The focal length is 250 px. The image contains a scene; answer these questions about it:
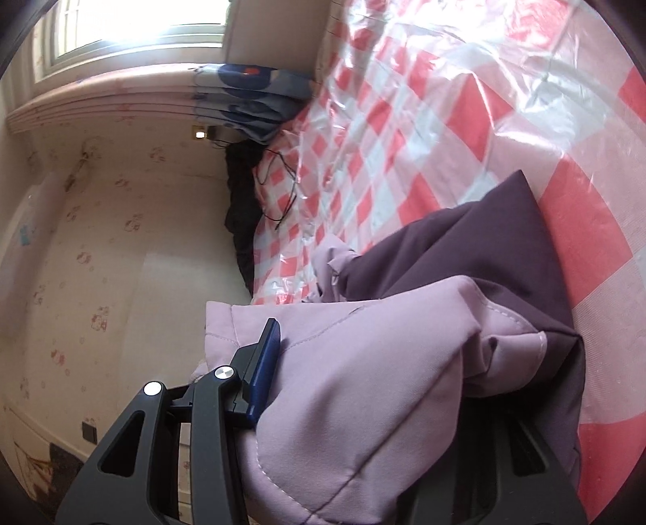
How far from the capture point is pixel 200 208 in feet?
3.921

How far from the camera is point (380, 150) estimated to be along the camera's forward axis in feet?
1.022

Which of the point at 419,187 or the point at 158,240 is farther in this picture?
the point at 158,240

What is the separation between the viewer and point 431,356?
2.39 inches

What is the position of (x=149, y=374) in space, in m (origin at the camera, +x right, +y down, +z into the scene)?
(-0.705, 0.455, 0.761)

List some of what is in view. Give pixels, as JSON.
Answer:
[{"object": "purple jacket", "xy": [464, 259]}]

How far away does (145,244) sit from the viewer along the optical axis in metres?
1.011

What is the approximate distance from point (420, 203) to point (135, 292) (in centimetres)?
118.1

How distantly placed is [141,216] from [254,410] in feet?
4.642

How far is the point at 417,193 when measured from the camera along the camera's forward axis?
0.697 feet

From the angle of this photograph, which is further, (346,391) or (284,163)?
(284,163)

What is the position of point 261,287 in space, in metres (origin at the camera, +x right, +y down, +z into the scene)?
(-0.198, 0.080, 0.793)

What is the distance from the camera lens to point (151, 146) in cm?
105.1

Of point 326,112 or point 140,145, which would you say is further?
point 140,145

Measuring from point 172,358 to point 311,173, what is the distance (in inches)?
34.64

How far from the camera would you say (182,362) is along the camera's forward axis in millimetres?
837

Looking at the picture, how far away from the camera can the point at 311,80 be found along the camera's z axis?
2.465 feet

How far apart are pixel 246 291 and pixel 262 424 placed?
1069mm
